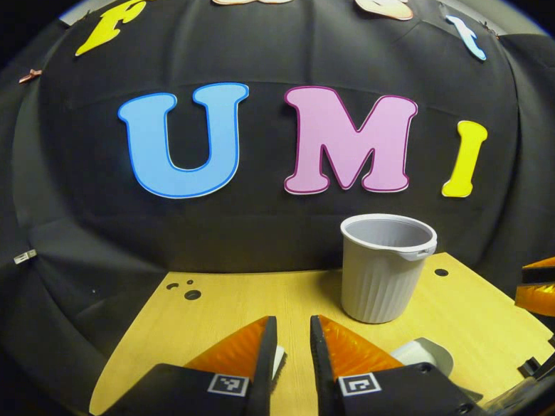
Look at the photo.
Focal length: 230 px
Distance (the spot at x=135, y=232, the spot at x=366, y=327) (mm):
670
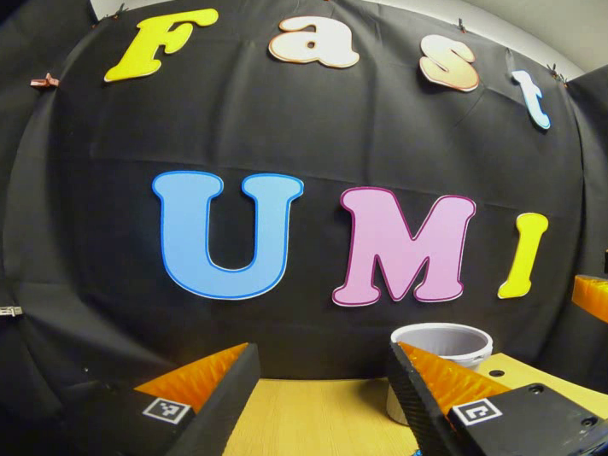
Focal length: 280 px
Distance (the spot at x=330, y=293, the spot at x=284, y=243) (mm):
161
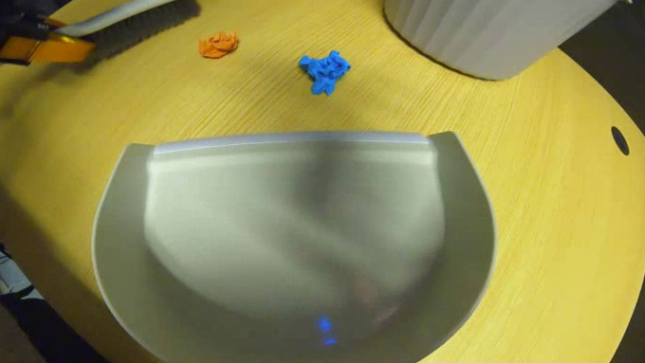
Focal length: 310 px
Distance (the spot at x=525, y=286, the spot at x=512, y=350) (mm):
69
